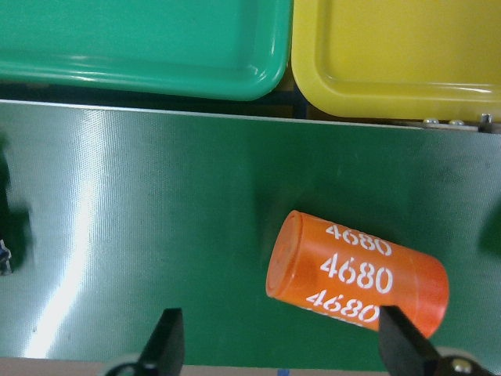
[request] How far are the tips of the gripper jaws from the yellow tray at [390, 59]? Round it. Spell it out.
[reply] nineteen centimetres
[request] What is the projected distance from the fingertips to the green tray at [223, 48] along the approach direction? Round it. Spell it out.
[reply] ten centimetres
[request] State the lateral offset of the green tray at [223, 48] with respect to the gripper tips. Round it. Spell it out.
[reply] left three centimetres
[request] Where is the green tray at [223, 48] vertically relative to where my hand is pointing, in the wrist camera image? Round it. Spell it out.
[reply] up fourteen centimetres
